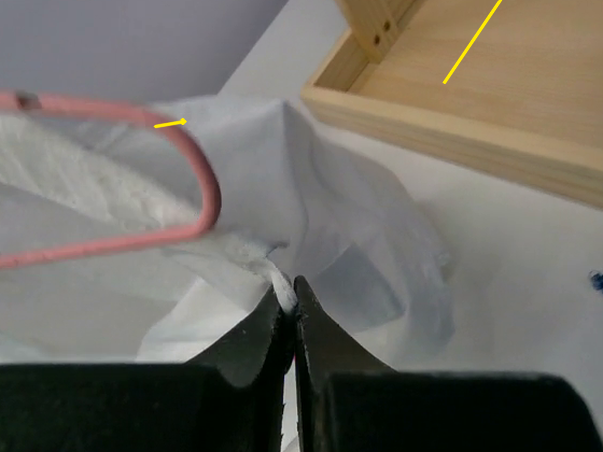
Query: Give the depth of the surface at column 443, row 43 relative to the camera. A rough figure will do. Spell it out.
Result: Forty-six centimetres.
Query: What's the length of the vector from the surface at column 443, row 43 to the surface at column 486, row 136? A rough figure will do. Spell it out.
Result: Twenty centimetres.
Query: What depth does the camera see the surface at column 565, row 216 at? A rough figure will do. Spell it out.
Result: Thirty-one centimetres.
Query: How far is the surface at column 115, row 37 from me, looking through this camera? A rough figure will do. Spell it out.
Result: Sixty-five centimetres.
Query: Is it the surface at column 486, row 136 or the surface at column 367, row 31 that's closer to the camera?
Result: The surface at column 486, row 136.
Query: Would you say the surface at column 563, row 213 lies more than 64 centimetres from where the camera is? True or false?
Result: False.
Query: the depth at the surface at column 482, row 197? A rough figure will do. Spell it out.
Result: Thirty-five centimetres.
